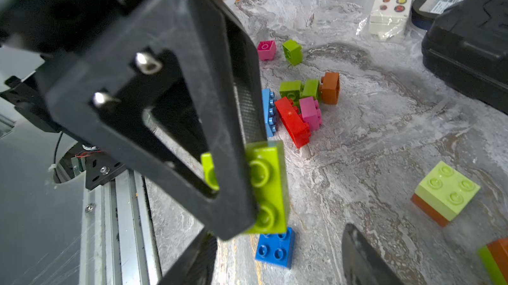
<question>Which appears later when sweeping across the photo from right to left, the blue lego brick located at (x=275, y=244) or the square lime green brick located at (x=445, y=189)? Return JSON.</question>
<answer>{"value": "the blue lego brick"}</answer>
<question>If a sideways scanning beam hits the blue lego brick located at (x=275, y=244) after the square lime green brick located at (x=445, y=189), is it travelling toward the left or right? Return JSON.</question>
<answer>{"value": "left"}</answer>
